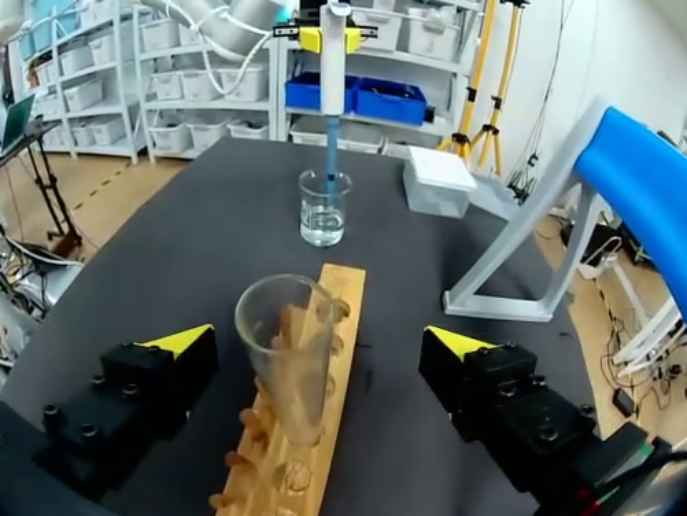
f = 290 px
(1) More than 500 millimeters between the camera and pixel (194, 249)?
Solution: No
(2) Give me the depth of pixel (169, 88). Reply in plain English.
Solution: It's about 1599 millimeters away.
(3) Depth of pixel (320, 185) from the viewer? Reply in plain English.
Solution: It's 364 millimeters away.
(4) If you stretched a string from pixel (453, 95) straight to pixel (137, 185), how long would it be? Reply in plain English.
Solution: Around 2468 millimeters.
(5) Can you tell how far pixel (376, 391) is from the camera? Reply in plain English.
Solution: 246 millimeters from the camera.
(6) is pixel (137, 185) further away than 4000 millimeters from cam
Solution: No
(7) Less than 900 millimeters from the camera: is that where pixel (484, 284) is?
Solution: Yes
